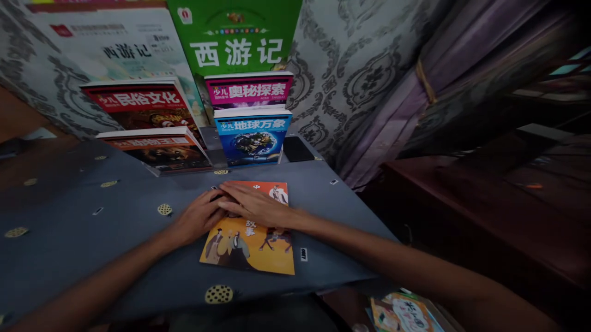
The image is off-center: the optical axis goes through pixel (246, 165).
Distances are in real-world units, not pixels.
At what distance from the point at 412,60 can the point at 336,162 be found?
67.1 cm

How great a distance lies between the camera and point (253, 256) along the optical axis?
23.4cm

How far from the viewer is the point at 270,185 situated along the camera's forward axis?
1.149 ft

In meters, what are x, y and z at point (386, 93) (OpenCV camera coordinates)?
(0.606, -0.412, 0.630)

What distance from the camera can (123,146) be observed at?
0.912 feet

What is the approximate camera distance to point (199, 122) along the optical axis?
35.4 cm

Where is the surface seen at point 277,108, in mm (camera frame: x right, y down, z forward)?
(64, -154, 297)

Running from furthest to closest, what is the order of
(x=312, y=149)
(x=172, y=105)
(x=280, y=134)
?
(x=312, y=149), (x=280, y=134), (x=172, y=105)

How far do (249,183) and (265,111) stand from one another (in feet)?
0.701

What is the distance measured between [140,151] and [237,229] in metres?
0.288

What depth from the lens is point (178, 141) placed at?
274mm

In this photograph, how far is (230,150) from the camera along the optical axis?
1.176ft

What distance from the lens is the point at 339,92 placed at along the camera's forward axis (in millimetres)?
608

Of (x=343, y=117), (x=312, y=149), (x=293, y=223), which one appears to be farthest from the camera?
(x=343, y=117)

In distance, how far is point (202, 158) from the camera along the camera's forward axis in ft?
1.243

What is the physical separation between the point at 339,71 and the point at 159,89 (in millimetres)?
643

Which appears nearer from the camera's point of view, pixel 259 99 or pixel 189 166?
pixel 259 99

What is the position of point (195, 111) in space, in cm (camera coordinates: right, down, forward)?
(-11.6, -16.4, 33.2)

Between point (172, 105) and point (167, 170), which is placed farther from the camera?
point (167, 170)

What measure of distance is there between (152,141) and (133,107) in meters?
0.088

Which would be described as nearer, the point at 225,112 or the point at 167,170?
the point at 225,112

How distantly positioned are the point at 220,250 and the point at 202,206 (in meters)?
0.098

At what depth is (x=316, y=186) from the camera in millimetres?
360
